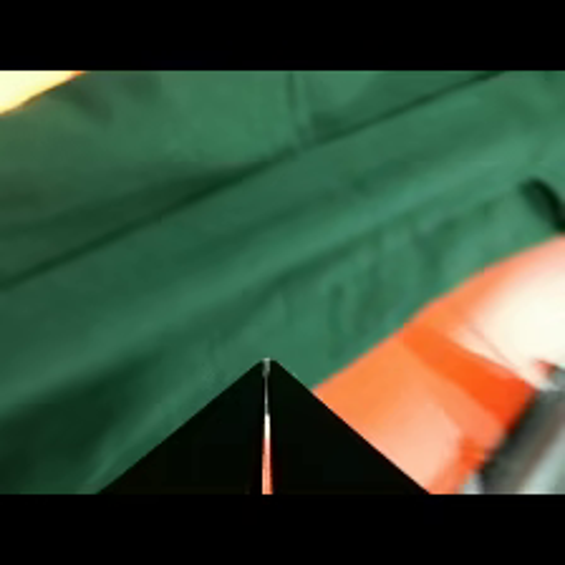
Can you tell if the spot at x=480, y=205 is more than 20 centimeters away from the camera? yes
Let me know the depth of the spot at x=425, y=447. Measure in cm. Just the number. 43.4
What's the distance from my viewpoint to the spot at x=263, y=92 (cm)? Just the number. 27.1
